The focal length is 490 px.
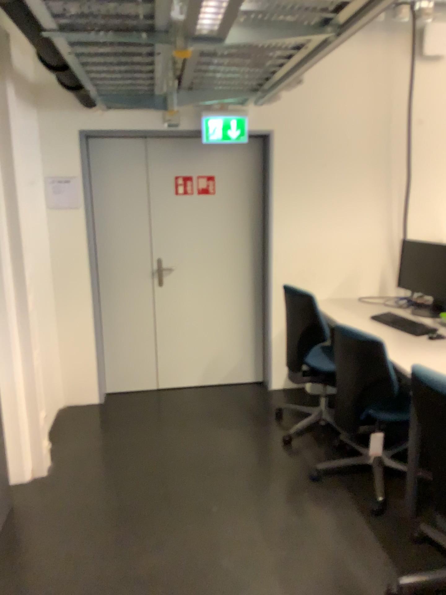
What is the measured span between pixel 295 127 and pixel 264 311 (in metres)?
1.46

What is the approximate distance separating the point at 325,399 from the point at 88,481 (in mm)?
1743

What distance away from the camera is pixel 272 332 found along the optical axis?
3988 millimetres

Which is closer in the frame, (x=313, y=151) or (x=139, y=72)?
(x=139, y=72)

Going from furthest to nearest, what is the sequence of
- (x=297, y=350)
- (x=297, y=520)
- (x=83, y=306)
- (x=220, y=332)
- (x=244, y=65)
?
(x=220, y=332)
(x=83, y=306)
(x=297, y=350)
(x=297, y=520)
(x=244, y=65)

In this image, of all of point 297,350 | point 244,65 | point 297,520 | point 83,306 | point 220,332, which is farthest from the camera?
point 220,332

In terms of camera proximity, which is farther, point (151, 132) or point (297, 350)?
point (151, 132)

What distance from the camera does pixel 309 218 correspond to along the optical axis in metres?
3.74

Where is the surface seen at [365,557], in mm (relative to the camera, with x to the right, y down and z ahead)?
(622, 1162, 2115)

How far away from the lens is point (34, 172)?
8.85 feet

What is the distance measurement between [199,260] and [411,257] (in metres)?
1.60

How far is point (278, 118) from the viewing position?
3553mm

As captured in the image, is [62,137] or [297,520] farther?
[62,137]

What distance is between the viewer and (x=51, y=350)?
3.53 m

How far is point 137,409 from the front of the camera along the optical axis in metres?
3.63

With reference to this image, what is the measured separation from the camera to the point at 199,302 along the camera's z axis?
12.9 ft

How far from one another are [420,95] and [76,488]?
3.54 metres

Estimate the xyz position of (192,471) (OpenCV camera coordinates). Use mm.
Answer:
(-168, 1039, 2791)

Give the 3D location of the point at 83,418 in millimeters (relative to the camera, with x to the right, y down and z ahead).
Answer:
(-988, 909, 3465)

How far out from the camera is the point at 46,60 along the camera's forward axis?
228cm

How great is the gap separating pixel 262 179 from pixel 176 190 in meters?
0.68

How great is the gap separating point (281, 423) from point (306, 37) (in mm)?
2363

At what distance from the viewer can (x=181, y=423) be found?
3.39 meters
